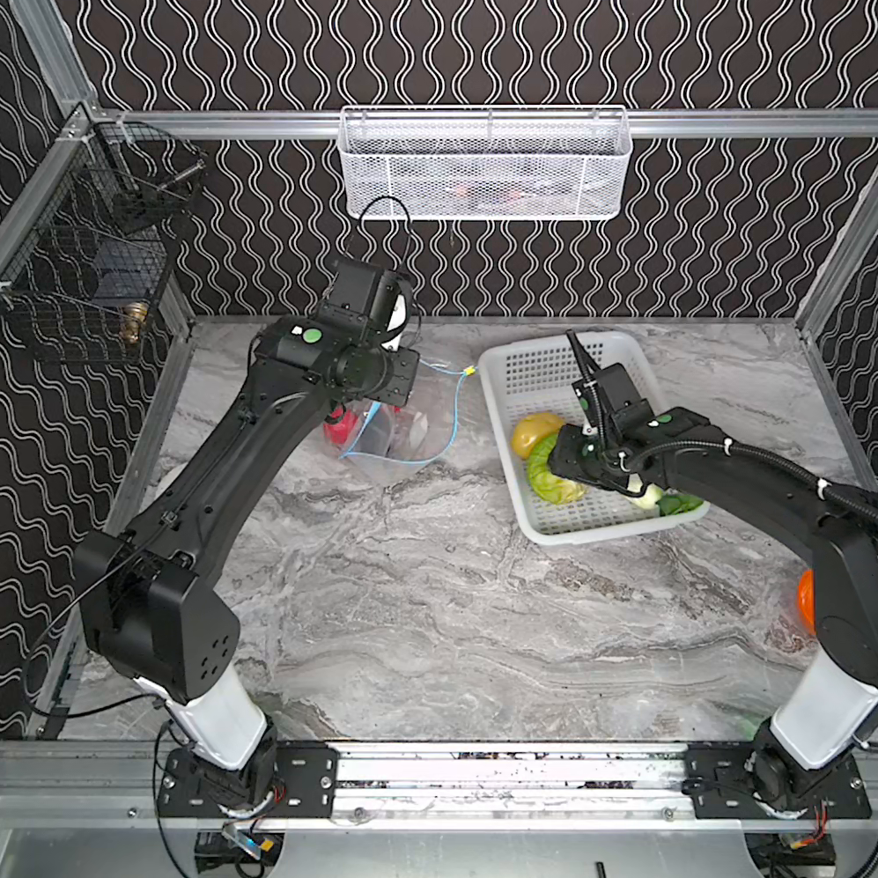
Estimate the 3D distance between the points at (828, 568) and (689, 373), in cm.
70.1
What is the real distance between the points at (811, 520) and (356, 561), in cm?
61.7
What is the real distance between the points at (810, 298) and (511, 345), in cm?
60.0
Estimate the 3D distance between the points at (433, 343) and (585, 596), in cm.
52.4
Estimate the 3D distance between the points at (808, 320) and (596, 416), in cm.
72.1
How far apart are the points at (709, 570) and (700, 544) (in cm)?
3.9
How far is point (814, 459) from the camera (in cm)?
103.9
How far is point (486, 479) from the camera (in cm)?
101.8
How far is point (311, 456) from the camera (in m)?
1.04
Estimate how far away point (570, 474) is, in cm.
83.1
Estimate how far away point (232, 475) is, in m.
0.48
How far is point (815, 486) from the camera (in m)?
0.52
